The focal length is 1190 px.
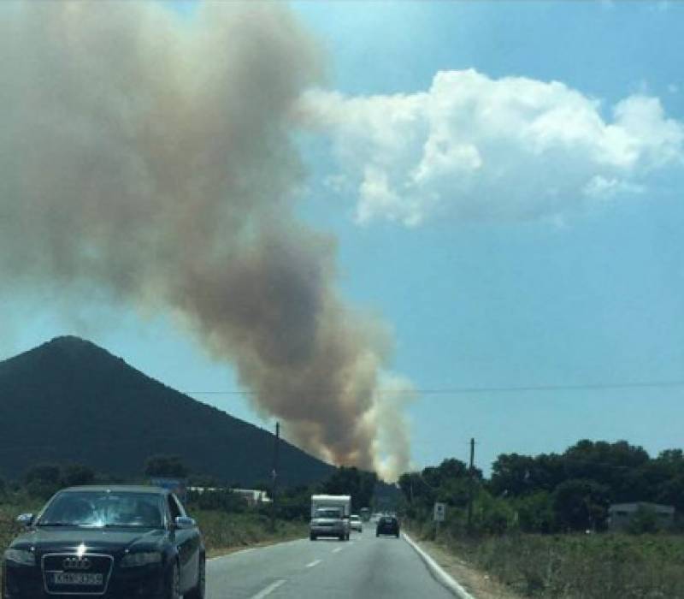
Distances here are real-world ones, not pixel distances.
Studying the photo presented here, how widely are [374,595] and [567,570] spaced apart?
14.4 ft

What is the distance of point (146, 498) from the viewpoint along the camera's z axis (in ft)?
51.6

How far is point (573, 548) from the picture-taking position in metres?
29.2

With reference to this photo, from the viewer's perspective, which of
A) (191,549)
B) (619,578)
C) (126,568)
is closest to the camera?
(126,568)

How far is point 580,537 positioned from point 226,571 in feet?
67.0

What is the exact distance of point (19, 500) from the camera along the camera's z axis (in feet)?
184

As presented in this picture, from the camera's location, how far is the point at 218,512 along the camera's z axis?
7419 centimetres

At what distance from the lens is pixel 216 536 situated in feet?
168

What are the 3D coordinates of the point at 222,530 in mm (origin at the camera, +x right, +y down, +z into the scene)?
(-5536, 10694, 55094)

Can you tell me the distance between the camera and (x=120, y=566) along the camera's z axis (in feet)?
45.0

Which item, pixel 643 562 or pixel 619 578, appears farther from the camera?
pixel 643 562

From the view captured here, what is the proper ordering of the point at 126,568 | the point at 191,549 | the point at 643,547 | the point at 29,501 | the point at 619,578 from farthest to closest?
the point at 29,501
the point at 643,547
the point at 619,578
the point at 191,549
the point at 126,568

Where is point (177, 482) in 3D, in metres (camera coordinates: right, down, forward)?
(-6.33, 7.02, 45.62)

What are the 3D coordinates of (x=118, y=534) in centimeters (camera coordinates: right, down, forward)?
(-272, 285, 1442)

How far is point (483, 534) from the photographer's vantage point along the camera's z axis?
62.4 meters

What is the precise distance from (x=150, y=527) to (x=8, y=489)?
62298mm

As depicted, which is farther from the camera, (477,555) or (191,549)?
(477,555)

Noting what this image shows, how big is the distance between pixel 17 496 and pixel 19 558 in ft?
159

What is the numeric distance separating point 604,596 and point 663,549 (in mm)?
18835

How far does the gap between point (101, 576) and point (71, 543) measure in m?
0.55

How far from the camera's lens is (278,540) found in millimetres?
65125

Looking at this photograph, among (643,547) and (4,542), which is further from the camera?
(643,547)

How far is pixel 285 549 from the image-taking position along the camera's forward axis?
148 feet
